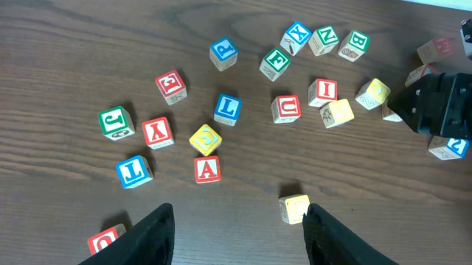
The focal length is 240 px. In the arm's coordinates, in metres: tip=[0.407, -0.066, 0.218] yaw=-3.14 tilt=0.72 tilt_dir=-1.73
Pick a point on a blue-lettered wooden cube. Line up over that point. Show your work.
Blue-lettered wooden cube: pixel (223, 50)
Spot straight below the gripper: (212, 202)
Offset right in the image ≈ 0.007 m
Offset up in the image ≈ 0.201 m
Image right, in the arm's axes = (cos(yaw), sin(yaw)) = (cos(-3.14), sin(-3.14)) = (-1.000, -0.002)
Image up, in the arm's axes = (-sin(yaw), cos(yaw)) = (0.002, -1.000)
Move = offset right × image right + offset up × image up = 0.007 × (-1.000, -0.002) + 0.201 × (0.002, -1.000) = (-0.007, -0.201) m
Goal = tip + move = (0.407, -0.066) + (-0.007, -0.201) = (0.400, -0.267) m
Length of the move = √((-0.007)² + (-0.201)²) = 0.201 m
Lined up already (within 0.02 m)? 0.201 ≥ 0.02, so no
